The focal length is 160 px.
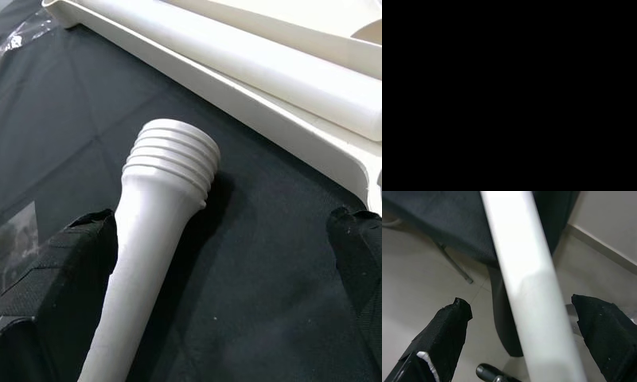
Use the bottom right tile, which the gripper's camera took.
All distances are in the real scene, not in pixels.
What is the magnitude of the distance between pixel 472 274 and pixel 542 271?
729 millimetres

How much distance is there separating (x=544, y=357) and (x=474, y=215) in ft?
0.301

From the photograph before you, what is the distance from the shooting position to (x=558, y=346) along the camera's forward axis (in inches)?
2.85

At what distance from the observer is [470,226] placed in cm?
10.2

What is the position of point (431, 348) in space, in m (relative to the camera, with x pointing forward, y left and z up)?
(0.061, 0.031, -0.024)

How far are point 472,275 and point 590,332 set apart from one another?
73.5cm

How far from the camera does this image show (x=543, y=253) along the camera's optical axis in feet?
0.271

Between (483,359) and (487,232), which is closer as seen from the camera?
(487,232)

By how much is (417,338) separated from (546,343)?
2.18 inches

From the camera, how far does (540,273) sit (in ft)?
0.260

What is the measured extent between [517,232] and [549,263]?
0.073 ft

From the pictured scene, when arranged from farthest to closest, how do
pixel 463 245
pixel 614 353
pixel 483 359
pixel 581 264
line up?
pixel 581 264, pixel 483 359, pixel 463 245, pixel 614 353

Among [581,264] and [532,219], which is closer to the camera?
[532,219]

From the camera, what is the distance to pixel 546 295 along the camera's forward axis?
0.077 meters

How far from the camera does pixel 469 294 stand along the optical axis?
0.745 metres

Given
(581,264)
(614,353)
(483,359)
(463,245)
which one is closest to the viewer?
(614,353)

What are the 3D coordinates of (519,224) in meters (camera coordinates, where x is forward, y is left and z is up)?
(0.082, -0.003, 0.031)

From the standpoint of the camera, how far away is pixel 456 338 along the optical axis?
79 mm

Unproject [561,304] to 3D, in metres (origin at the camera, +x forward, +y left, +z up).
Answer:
(0.081, -0.023, -0.009)

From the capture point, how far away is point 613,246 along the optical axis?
3.003ft

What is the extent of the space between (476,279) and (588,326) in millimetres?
723

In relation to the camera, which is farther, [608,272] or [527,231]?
[608,272]

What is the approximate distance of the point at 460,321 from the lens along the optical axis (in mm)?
84
